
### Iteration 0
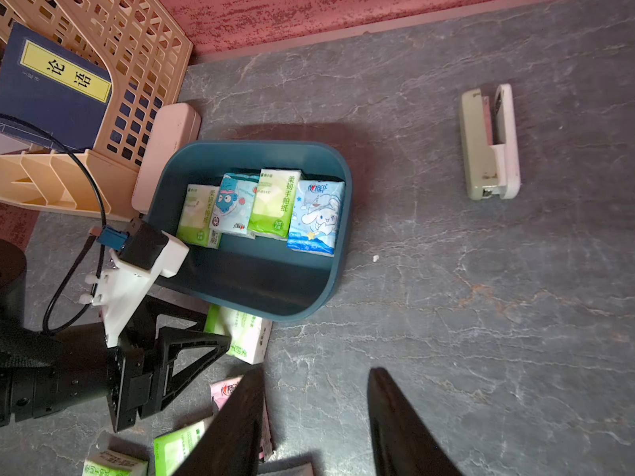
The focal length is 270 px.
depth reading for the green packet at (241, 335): 282mm
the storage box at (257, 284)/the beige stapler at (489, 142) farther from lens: The storage box
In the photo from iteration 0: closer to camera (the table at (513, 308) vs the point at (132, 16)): The table at (513, 308)
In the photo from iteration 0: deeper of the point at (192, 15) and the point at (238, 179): The point at (192, 15)

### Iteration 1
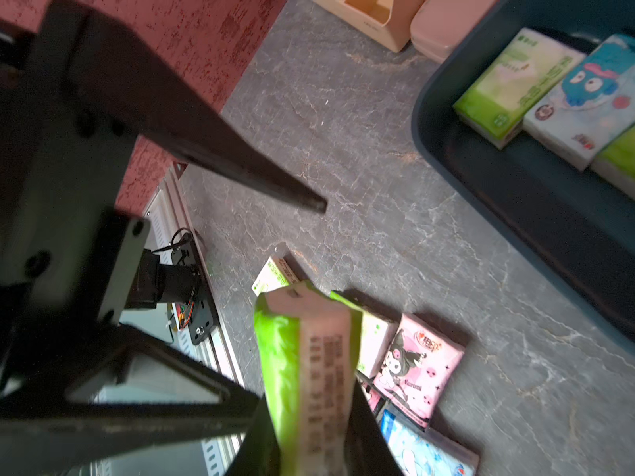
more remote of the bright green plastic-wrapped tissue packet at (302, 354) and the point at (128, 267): The point at (128, 267)

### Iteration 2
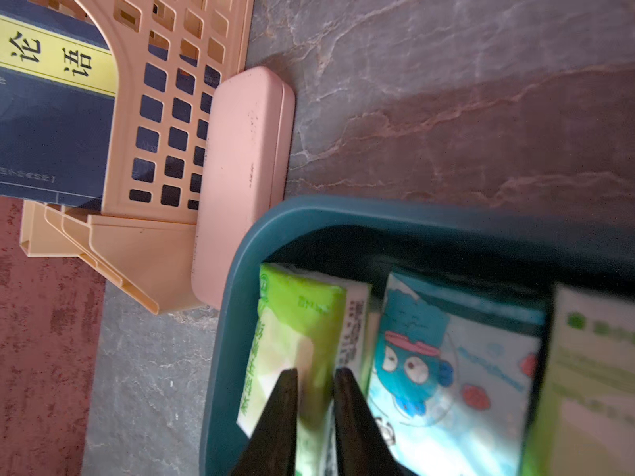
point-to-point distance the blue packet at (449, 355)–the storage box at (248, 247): 89mm
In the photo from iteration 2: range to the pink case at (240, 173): 183mm
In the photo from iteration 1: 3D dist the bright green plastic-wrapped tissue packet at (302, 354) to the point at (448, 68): 250mm
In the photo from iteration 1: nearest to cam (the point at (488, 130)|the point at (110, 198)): The point at (110, 198)
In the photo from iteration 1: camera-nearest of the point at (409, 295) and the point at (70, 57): The point at (70, 57)
